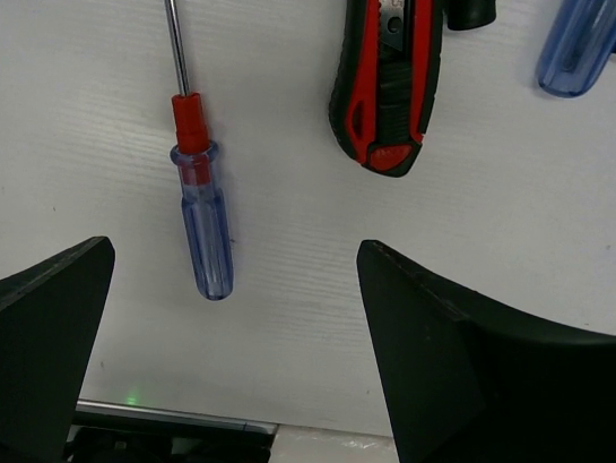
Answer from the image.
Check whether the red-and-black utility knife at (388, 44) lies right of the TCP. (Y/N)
Y
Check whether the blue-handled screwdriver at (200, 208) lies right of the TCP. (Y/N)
N
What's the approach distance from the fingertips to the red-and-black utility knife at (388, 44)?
6.6 cm
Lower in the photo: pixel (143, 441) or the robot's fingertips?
pixel (143, 441)
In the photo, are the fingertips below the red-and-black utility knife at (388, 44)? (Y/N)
Y
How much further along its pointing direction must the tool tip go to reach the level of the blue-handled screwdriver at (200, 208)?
3.8 cm
